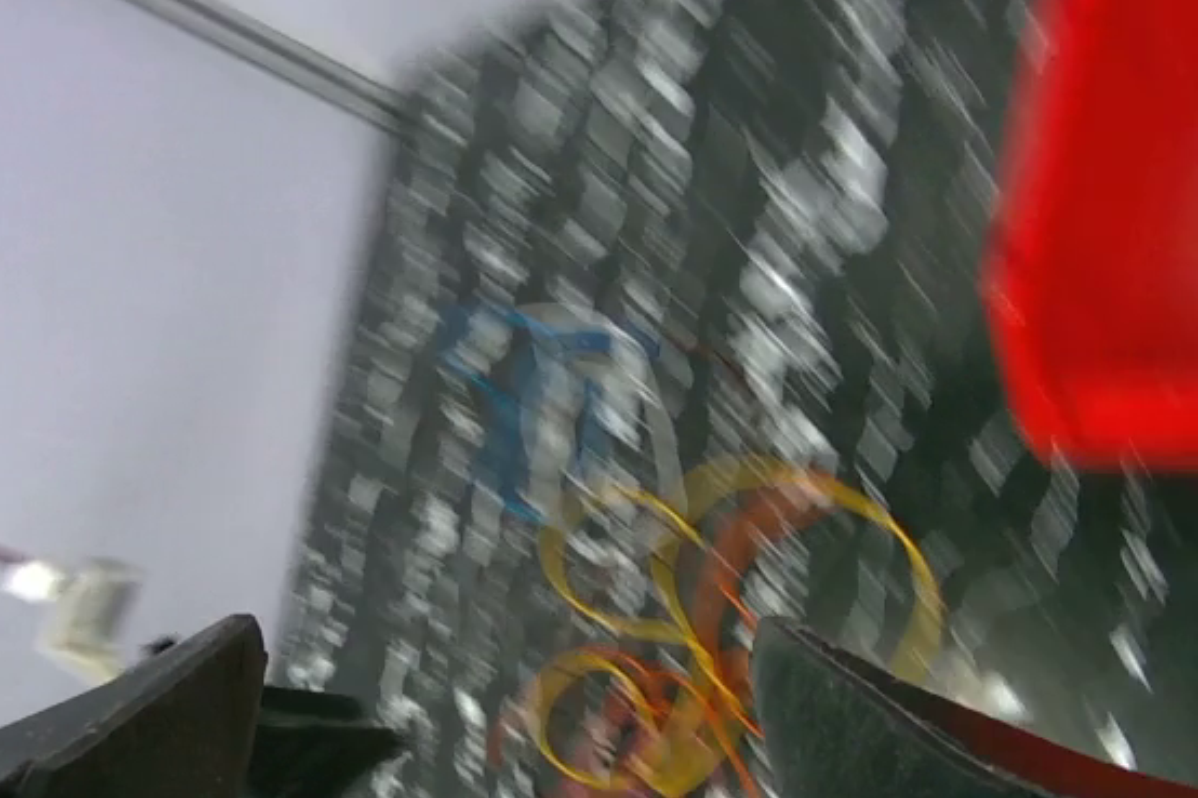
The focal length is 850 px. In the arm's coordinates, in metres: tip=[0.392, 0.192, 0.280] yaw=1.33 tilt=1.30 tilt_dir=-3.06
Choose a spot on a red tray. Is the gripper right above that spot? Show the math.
Red tray: pixel (1095, 247)
Where the gripper would land: (1050, 697)
Gap right in the picture: about 0.050 m
Gap up in the picture: about 0.156 m
Picture right, in the arm's axes = (cos(yaw), sin(yaw)) = (cos(1.33), sin(1.33)) = (0.238, 0.971)
Picture up, in the arm's axes = (-sin(yaw), cos(yaw)) = (-0.971, 0.238)
Move = gap right * picture right + gap up * picture up = 0.050 * (0.238, 0.971) + 0.156 * (-0.971, 0.238) = (-0.140, 0.086) m
Target = tip + move = (0.392, 0.192) + (-0.140, 0.086) = (0.252, 0.278) m
Distance to move = sqrt((-0.140)^2 + 0.086^2) = 0.164 m
Lined up (within 0.02 m)? 0.164 >= 0.02, so no
